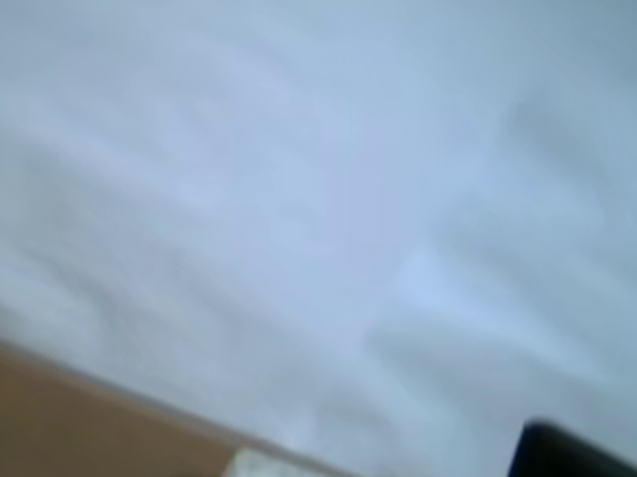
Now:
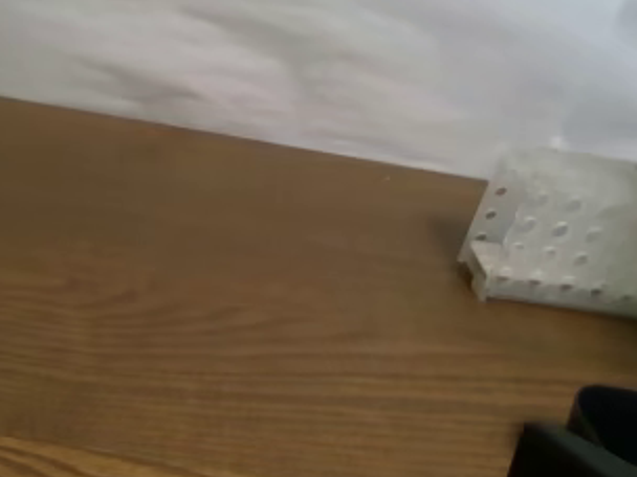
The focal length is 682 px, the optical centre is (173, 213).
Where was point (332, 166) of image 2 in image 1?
[119, 403]
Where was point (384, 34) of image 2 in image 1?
[182, 307]
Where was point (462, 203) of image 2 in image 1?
[216, 460]
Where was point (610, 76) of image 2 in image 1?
[349, 376]
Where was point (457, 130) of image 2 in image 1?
[229, 391]
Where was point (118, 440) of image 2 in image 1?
out of view
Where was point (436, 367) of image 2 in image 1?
out of view
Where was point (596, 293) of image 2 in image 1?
out of view
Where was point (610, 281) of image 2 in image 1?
out of view
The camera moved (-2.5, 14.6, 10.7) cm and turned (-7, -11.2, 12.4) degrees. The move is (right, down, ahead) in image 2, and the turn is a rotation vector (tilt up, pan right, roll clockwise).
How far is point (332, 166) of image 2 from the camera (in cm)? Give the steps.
In image 1: (119, 403)
Lens distortion: small
With the camera's turn undone = (119, 403) rotated by (7, 11.2, -12.4) degrees = (284, 310)
Shift in y = 310 - 166 = 144 px
Pixels from centre = 310 - 213 = 97 px
Depth = (focal length · move down - pixels from centre · move ahead) / shift = (682 · 14.6 - 97 · 10.7) / 144 = (9957.2 - 1037.9) / 144 = 8919.3 / 144 = 61.9 cm
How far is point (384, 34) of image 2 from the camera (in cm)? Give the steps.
In image 1: (182, 307)
Lens distortion: small
With the camera's turn undone = (182, 307) rotated by (7, 11.2, -12.4) degrees = (327, 206)
Shift in y = 206 - 34 = 172 px
Pixels from centre = 206 - 213 = -7 px
Depth = (focal length · move down - pixels from centre · move ahead) / shift = (682 · 14.6 - (-7) · 10.7) / 172 = (9957.2 - (-74.9)) / 172 = 10032.1 / 172 = 58.3 cm
